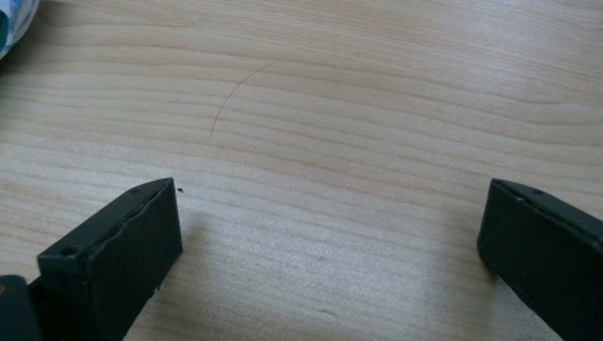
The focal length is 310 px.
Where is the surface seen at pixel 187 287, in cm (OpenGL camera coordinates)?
(-3.3, -3.4, -8.9)

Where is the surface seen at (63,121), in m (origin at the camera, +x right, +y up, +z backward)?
(-0.090, 0.018, -0.116)

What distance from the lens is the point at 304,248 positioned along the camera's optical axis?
94mm

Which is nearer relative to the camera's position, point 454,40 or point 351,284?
point 351,284

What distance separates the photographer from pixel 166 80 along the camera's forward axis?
0.125m

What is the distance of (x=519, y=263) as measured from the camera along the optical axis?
2.75 inches

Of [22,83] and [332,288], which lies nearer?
[332,288]

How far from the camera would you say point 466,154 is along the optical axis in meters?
0.109

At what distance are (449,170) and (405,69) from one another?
0.048 meters

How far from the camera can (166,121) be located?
116 millimetres

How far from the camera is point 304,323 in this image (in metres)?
0.085

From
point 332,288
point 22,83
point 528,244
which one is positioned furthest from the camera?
point 22,83

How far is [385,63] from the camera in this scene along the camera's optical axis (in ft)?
0.422

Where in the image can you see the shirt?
[13,20]

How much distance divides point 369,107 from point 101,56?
0.115 meters

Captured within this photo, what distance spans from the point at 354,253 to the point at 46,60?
0.487 feet

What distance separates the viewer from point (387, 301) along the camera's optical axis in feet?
0.286

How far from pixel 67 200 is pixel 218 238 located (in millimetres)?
53
